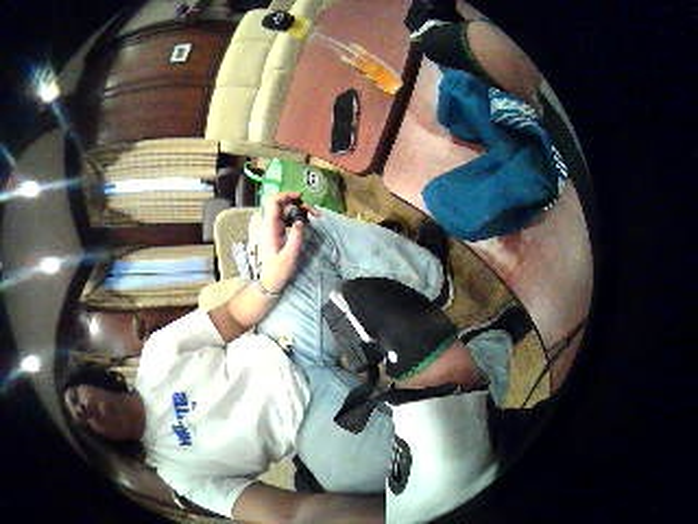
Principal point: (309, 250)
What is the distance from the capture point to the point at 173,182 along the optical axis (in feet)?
7.989

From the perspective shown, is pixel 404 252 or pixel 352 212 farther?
pixel 352 212

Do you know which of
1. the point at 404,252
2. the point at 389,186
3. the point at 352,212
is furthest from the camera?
the point at 352,212

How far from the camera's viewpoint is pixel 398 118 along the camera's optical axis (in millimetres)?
239

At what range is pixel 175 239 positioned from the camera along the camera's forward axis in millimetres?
3127

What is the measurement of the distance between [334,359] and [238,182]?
5.675ft

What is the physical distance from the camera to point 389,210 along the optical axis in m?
0.703

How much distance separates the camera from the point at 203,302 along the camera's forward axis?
40.83 inches

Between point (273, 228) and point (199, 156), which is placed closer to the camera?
point (273, 228)

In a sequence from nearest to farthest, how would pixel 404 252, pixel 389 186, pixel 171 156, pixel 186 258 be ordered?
pixel 389 186 → pixel 404 252 → pixel 171 156 → pixel 186 258

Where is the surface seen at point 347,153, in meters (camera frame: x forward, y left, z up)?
(0.324, -0.083, 0.207)

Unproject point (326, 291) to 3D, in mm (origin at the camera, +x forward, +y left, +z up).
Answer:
(358, -37, -89)

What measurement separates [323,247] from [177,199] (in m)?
3.597

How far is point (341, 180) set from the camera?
0.928m

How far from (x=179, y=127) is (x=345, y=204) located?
3139 mm

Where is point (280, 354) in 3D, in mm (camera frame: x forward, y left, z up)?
(357, 68, -249)

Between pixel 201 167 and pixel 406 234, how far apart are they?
3375 millimetres

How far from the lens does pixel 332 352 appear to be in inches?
15.56

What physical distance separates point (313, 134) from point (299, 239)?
34.4 cm

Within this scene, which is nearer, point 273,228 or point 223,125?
point 273,228

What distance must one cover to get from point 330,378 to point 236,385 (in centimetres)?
21.3

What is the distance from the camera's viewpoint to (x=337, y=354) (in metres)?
0.402

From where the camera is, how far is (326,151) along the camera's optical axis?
384 mm
